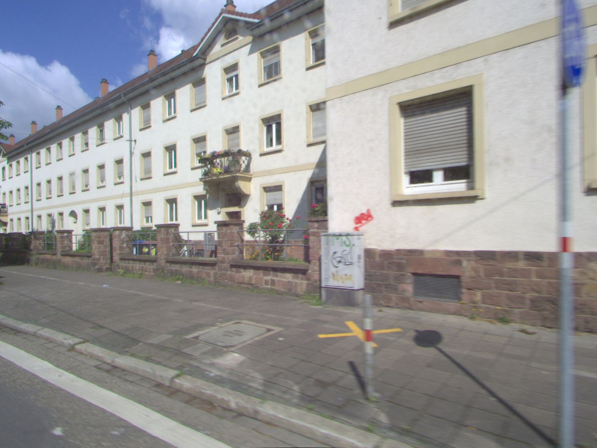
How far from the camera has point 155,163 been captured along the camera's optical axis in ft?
74.1

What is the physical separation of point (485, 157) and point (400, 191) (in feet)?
4.60

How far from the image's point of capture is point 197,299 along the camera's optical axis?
25.9ft

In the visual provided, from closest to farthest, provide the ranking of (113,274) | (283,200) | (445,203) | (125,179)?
(445,203) < (113,274) < (283,200) < (125,179)

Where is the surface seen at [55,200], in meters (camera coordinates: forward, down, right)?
(33.25, -2.00, -22.00)

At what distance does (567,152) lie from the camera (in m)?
4.90

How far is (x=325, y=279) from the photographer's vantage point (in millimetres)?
6807

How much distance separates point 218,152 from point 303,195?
4736 mm

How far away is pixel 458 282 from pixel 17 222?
1894 inches

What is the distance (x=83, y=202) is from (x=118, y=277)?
2105cm

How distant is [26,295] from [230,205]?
34.3 feet

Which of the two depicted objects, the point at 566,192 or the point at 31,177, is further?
the point at 31,177

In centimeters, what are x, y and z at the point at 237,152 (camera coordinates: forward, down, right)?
(1662, -311, -275)

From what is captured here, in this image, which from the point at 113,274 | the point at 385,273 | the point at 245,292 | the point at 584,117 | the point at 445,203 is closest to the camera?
the point at 584,117

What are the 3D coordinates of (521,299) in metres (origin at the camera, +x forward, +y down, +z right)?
(5.14, 1.02, 3.15)

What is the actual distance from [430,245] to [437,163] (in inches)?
52.0

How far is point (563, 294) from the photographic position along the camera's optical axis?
4.80 meters

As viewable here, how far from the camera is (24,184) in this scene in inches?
1525

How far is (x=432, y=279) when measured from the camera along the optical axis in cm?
609

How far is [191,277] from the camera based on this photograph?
10.0m

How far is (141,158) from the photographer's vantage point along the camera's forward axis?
77.4 ft

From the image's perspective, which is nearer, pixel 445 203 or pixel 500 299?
pixel 500 299

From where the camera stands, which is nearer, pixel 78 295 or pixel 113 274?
pixel 78 295
